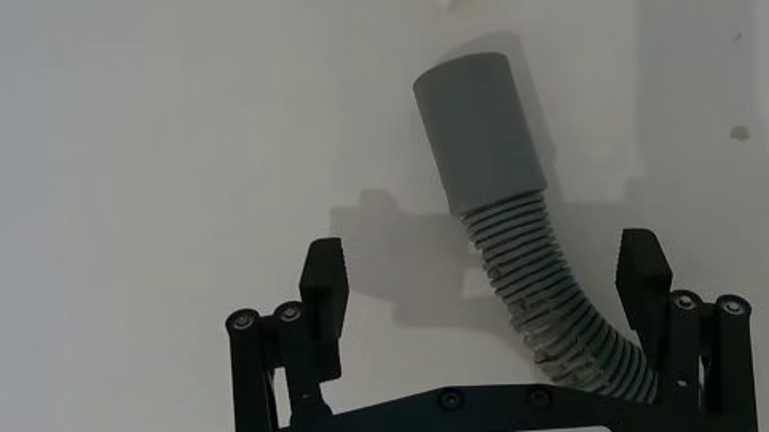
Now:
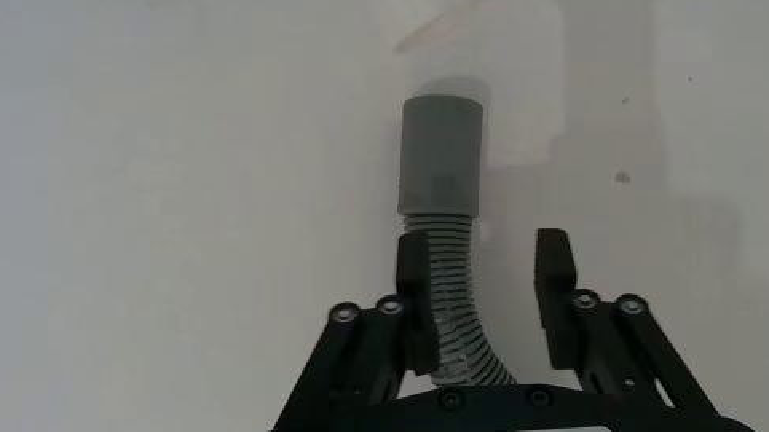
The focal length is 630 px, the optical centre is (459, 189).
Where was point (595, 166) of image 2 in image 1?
[691, 115]
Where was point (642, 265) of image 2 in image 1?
[756, 233]
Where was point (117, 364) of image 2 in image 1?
[154, 372]
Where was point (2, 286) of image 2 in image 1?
[32, 291]
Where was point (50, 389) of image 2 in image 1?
[87, 401]
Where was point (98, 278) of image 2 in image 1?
[128, 278]
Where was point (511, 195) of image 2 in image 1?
[588, 156]
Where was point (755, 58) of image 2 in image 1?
out of view
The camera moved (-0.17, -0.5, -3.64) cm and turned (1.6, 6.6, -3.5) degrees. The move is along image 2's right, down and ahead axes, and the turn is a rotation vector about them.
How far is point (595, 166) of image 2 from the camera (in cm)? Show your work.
Same point in image 1: (691, 115)
Lens distortion: small
Corrected for the turn = (691, 115) rotated by (-1.6, -6.6, 3.5) degrees = (615, 147)
Disparity in x = 615 - 595 = 20 px
Pixels from centre = 615 - 459 = 156 px
Depth = (focal length · move right - pixels from centre · move ahead) / disparity = (630 · (-0.17) - 156 · (-3.64)) / 20 = (-107.1 - (-567.84)) / 20 = 460.74 / 20 = 23.0 cm
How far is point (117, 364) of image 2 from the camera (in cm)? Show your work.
Same point in image 1: (154, 372)
Lens distortion: small
Corrected for the turn = (154, 372) rotated by (-1.6, -6.6, 3.5) degrees = (43, 382)
Disparity in x = 43 - 117 = -74 px
Pixels from centre = 43 - 459 = -416 px
Depth = (focal length · move right - pixels from centre · move ahead) / disparity = (630 · (-0.17) - (-416) · (-3.64)) / (-74) = (-107.1 - 1514.24) / (-74) = -1621.34 / (-74) = 21.9 cm
